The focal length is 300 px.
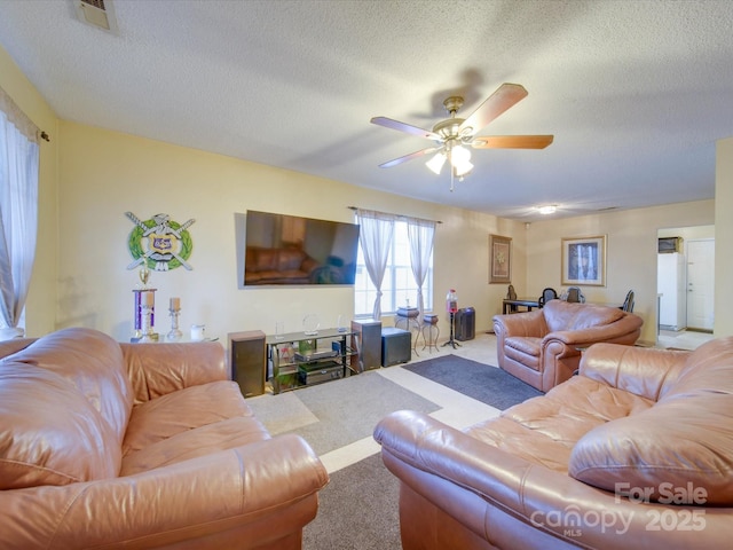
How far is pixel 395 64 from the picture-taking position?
1775 mm

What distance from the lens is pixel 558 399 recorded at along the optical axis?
6.16ft

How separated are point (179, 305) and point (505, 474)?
2.97m

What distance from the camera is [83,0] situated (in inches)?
55.5

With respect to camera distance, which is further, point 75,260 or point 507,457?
point 75,260

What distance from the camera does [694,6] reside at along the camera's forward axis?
54.4 inches

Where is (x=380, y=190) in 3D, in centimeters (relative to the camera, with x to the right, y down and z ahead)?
(22, -130, 458)

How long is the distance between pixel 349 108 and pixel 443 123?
28.3 inches

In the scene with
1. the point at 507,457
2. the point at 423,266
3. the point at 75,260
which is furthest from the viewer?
the point at 423,266

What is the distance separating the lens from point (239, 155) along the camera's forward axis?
10.7 feet

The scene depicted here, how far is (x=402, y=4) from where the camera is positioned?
1393mm

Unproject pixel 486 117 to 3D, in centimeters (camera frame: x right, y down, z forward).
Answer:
(73, -96, 181)

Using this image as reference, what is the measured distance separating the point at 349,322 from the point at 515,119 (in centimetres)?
308

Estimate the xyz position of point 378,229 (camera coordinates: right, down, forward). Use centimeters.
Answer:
(18, -69, 451)

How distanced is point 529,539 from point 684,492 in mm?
379

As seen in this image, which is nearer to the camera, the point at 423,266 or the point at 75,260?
the point at 75,260

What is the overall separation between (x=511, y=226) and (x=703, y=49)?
5389 millimetres

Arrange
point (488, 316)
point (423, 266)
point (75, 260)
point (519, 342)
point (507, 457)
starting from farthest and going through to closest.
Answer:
point (488, 316)
point (423, 266)
point (519, 342)
point (75, 260)
point (507, 457)

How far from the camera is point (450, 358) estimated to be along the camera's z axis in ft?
14.5

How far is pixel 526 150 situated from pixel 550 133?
0.38 meters

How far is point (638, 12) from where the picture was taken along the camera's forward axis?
4.64 ft

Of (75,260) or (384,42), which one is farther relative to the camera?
(75,260)

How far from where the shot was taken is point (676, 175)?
364cm
